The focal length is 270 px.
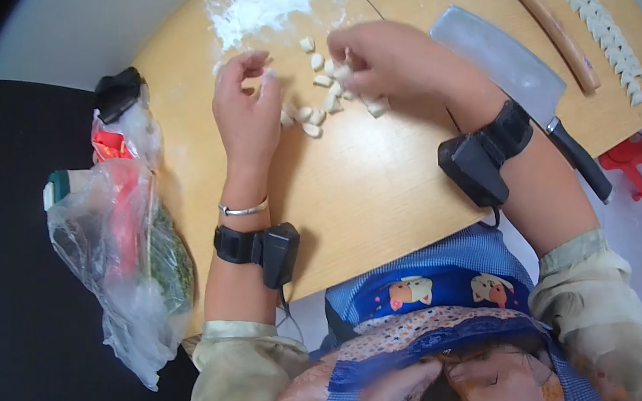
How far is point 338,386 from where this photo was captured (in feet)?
0.59

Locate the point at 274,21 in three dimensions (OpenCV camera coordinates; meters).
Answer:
(-0.074, -0.262, 0.321)

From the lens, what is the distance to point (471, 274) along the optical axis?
13.04 inches

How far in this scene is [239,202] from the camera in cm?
26.1

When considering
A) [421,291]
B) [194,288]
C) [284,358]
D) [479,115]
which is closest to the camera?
[479,115]

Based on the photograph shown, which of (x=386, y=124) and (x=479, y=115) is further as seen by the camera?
(x=386, y=124)

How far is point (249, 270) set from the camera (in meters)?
0.27

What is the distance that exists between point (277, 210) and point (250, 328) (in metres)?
0.14

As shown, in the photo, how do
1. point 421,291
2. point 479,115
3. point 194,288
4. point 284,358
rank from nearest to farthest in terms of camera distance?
point 479,115
point 284,358
point 421,291
point 194,288

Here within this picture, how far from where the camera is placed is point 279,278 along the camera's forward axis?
271 millimetres

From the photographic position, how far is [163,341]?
32.0 cm

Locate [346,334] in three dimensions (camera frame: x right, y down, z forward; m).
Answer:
(0.034, 0.200, 0.359)

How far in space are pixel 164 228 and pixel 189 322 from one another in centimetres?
15.8

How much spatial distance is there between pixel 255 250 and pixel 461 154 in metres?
0.22

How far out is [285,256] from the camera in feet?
0.84

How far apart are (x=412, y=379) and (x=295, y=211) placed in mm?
220

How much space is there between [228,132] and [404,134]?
18.2 centimetres

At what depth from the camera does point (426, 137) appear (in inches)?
10.36

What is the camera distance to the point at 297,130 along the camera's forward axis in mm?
307

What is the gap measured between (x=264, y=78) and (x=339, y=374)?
0.29 meters

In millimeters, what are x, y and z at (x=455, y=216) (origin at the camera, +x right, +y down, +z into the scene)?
(143, 15, 257)
